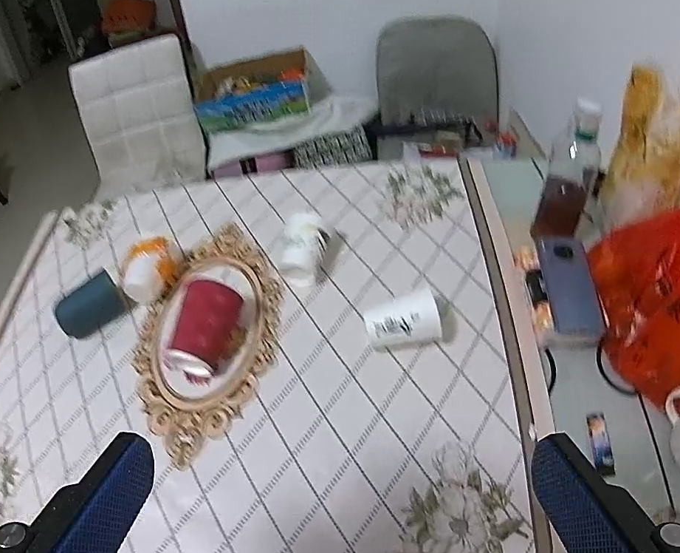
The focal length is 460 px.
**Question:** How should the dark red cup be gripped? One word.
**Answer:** Gently

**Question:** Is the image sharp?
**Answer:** No, it's a bit blurry.

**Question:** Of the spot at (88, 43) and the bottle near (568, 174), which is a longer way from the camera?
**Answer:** the spot at (88, 43)

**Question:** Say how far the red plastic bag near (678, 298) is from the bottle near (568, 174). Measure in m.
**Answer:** 0.252 m

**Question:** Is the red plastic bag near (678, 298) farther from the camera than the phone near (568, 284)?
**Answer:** no

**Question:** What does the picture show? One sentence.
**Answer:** Several cups lie on their sides on a table with a patterned cloth, one of them on an ornate oval frame, with chairs, a box, a bottle and bags around the table.

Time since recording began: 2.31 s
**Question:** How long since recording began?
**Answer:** 2.31 s

